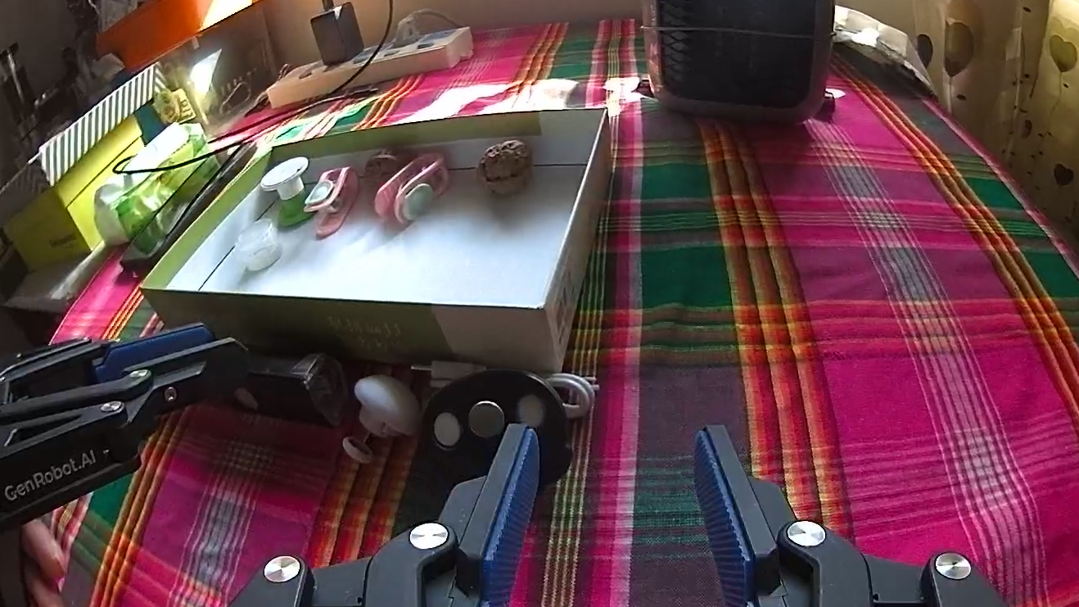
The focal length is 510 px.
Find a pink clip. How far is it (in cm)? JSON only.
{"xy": [335, 192], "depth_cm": 24.9}
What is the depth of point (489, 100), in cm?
36.0
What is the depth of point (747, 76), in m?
0.27
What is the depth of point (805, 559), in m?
0.07
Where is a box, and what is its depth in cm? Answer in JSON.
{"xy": [480, 282], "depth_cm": 21.2}
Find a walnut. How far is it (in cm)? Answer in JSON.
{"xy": [507, 163], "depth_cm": 23.8}
